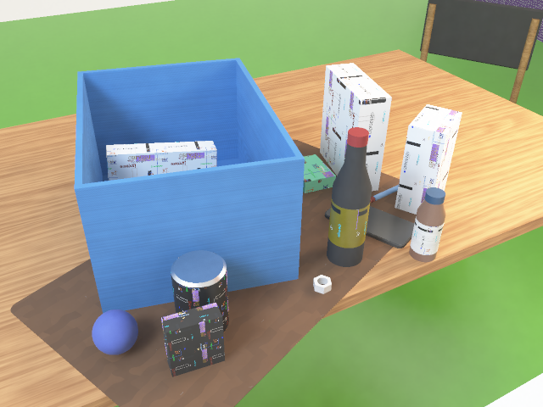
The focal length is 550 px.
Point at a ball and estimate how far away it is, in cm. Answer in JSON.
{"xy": [114, 331], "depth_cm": 71.3}
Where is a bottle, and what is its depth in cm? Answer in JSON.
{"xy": [350, 203], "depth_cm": 82.9}
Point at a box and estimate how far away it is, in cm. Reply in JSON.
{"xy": [193, 338], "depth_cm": 69.4}
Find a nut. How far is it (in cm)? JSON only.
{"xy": [321, 281], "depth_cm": 86.3}
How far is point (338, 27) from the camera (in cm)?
457.0
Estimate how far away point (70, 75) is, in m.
3.657
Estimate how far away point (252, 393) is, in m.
1.638
